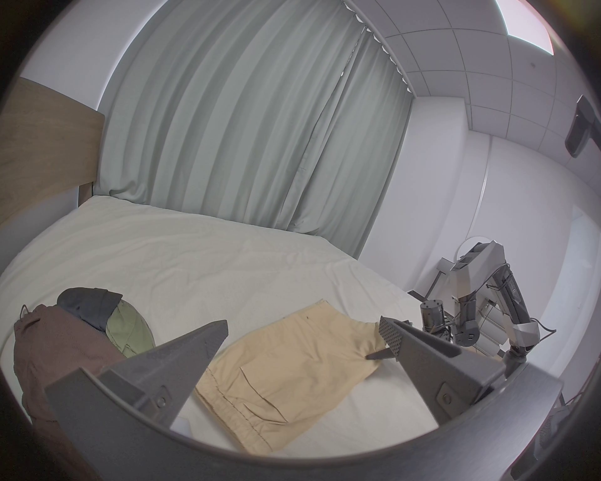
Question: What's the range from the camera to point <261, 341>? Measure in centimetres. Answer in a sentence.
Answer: The z-distance from the camera to point <261, 341> is 30.7 centimetres.

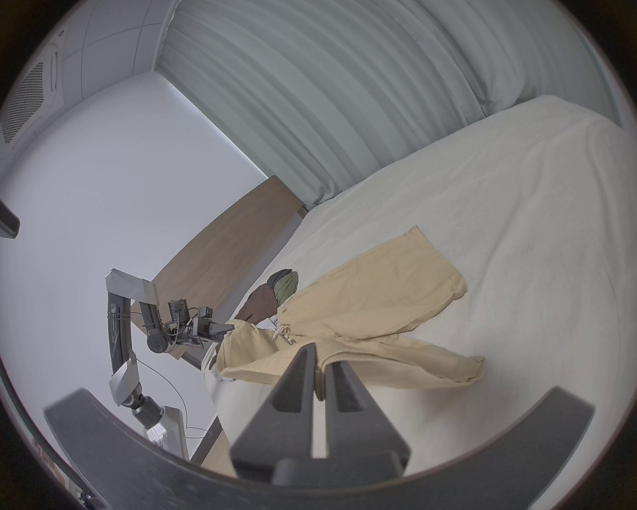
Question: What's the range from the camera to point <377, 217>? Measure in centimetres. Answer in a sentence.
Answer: The z-distance from the camera to point <377, 217> is 58.9 centimetres.

